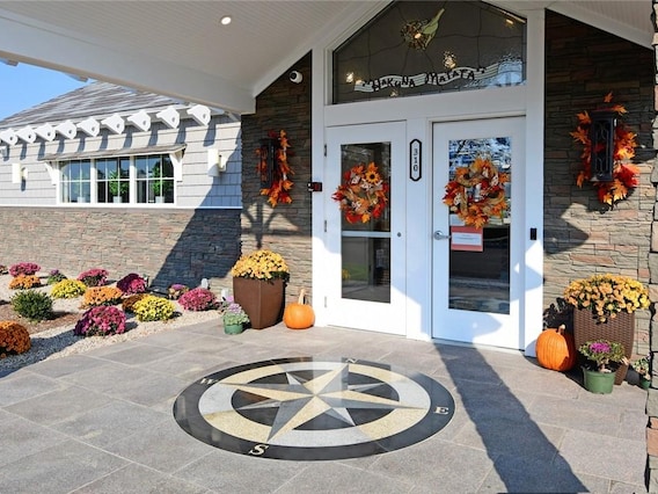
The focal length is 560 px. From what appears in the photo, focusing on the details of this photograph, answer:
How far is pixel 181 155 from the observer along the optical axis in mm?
9529

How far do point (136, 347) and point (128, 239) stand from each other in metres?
5.29

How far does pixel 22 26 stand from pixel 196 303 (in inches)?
161

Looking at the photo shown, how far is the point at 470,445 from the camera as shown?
10.7ft

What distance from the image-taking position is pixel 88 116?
1086cm

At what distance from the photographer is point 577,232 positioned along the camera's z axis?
4.97m

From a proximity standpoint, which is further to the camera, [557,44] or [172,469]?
[557,44]

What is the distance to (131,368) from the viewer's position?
4.85m

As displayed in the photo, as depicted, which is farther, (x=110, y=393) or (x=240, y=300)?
(x=240, y=300)

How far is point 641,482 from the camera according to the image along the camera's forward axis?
276 cm

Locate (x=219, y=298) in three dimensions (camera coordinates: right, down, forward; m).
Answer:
(-1.67, 0.79, 8.59)

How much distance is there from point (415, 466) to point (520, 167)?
10.6 ft

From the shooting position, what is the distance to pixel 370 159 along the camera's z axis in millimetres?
6114

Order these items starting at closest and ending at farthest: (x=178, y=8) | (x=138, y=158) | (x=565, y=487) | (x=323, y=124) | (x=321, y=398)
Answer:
(x=565, y=487), (x=321, y=398), (x=178, y=8), (x=323, y=124), (x=138, y=158)

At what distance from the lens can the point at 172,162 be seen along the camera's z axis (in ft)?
32.0

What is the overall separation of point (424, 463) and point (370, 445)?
356 millimetres

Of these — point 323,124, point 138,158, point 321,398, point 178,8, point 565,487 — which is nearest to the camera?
point 565,487

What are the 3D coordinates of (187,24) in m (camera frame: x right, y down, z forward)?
(-1.30, -2.03, 5.16)

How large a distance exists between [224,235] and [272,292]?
2864mm

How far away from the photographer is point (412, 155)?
5763mm

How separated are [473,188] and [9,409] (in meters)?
4.26

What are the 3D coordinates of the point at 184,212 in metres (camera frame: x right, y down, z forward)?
(-2.43, -0.58, 9.50)

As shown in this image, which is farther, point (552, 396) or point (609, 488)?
point (552, 396)
